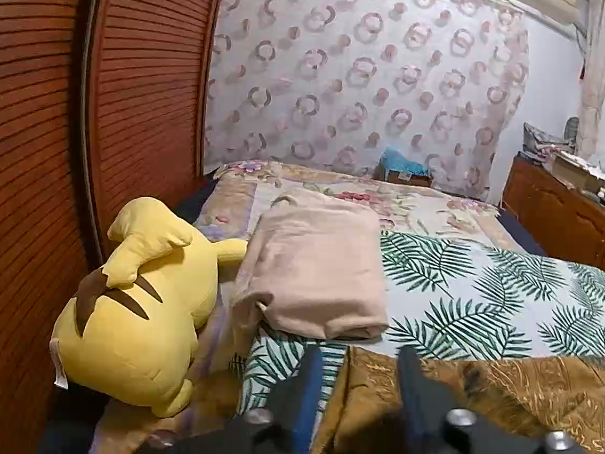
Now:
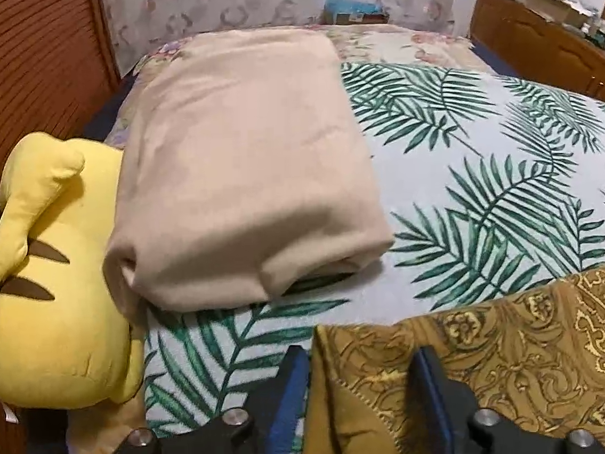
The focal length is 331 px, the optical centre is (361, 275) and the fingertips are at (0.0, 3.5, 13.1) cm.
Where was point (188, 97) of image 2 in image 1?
[294, 232]
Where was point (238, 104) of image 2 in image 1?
[323, 246]
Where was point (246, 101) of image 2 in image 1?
[326, 245]
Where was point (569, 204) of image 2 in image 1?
[505, 329]
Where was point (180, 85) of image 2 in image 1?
[289, 222]
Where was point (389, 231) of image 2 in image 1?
[389, 323]
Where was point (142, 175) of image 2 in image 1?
[266, 266]
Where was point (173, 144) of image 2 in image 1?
[287, 257]
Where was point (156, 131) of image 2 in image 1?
[274, 245]
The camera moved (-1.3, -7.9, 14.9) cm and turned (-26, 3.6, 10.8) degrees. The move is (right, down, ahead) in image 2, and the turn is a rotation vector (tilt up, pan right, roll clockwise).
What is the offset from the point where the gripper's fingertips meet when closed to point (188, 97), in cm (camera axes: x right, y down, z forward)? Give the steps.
Match in image 1: (294, 232)
Lens distortion: too large to triangulate
Estimated depth ≈ 17.0 cm
Right of the camera ≈ -11.2 cm
Down from the camera ≈ -11.5 cm
Offset = (right, down, depth) − fingertips = (-11.2, -11.5, 17.0) − (0.0, 3.5, 13.1) = (-11.2, -15.0, 3.9) cm
Between the fingers? no
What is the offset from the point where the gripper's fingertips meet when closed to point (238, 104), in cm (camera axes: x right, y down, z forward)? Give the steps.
Match in image 1: (323, 246)
Lens distortion: too large to triangulate
Estimated depth ≈ 16.3 cm
Right of the camera ≈ -7.1 cm
Down from the camera ≈ -9.9 cm
Offset = (right, down, depth) − fingertips = (-7.1, -9.9, 16.3) − (0.0, 3.5, 13.1) = (-7.1, -13.4, 3.2) cm
Between the fingers? no
